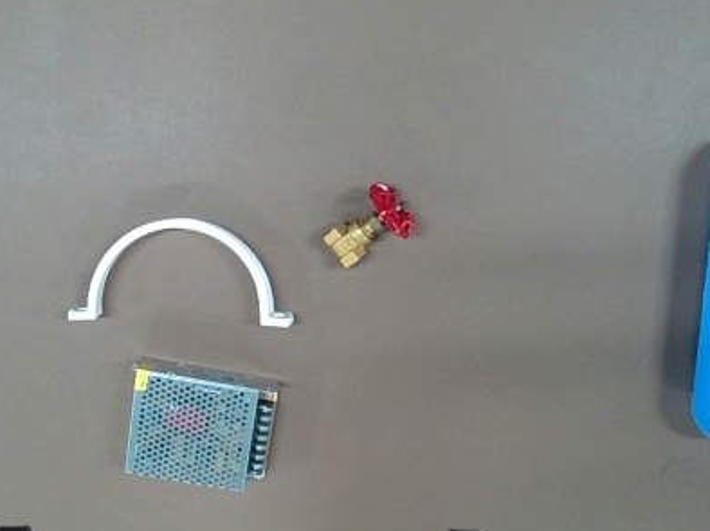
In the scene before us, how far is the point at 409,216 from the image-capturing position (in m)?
0.59

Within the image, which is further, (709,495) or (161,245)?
(709,495)

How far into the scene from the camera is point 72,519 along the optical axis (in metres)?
0.64

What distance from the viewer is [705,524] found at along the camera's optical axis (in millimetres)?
673

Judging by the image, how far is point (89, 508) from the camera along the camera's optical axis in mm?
643

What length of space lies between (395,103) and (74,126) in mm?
279

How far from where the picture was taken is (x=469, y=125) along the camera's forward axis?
2.012 ft

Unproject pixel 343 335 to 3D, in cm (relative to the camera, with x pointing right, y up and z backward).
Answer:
(-1.1, -6.4, -63.2)

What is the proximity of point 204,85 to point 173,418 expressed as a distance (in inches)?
11.49

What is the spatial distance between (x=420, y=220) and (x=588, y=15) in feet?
0.70

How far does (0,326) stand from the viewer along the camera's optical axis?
617 mm

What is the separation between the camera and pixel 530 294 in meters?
0.64

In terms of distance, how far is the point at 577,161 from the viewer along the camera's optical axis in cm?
62.2

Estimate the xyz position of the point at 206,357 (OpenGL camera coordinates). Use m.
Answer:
(-0.137, -0.085, -0.630)

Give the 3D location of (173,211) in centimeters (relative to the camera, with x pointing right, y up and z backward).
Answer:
(-16.1, 4.8, -61.1)

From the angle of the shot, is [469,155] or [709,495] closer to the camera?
[469,155]

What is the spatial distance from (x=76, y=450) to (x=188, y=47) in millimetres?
385

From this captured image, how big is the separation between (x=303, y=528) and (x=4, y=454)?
11.71 inches

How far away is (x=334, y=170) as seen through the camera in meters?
0.61

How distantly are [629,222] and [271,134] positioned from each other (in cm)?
31.9

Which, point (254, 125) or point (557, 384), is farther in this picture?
point (557, 384)
